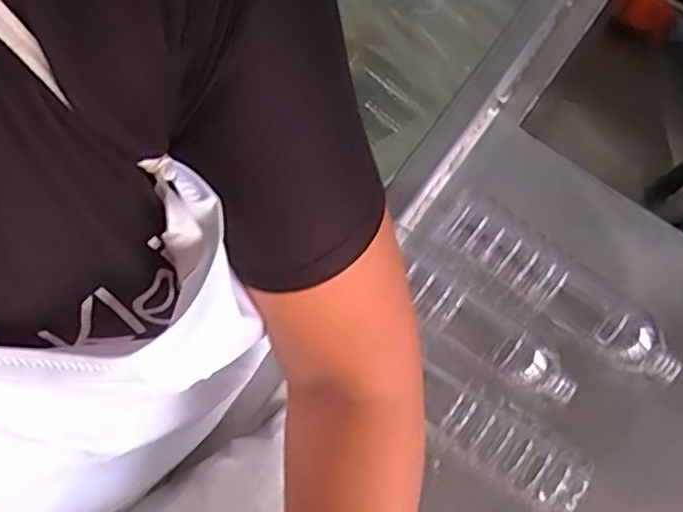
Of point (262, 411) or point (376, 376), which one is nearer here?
point (376, 376)

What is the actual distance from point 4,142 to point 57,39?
1.31 inches

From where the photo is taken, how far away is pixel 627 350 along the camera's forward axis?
501mm

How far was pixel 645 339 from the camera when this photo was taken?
1.619 feet

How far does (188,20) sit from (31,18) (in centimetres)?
4.3

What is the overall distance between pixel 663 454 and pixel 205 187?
49.1 centimetres

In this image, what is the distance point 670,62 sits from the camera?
999mm

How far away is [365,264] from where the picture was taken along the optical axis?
30.3 centimetres

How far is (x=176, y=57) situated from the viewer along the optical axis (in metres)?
0.205

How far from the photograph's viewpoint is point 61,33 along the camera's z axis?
19.2 cm

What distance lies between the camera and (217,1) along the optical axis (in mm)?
204

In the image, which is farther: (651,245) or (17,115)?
(651,245)

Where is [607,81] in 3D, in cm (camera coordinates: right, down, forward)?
(39.8, -26.1, 100.8)

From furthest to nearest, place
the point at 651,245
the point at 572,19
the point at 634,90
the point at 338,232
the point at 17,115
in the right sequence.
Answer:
the point at 634,90 > the point at 572,19 > the point at 651,245 > the point at 338,232 > the point at 17,115

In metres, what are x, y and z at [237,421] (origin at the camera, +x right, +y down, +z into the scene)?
(-0.079, 0.125, 0.513)

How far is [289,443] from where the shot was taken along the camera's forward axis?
363 mm

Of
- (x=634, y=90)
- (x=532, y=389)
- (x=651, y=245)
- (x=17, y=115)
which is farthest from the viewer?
(x=634, y=90)

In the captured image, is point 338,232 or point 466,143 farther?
point 466,143

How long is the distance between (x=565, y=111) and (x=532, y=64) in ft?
1.500

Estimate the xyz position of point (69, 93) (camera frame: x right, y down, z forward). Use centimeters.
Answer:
(-8.1, -4.8, 20.2)

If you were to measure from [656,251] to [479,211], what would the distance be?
15.8cm

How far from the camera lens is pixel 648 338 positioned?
1.613 ft

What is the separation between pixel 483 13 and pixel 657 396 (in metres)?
0.699
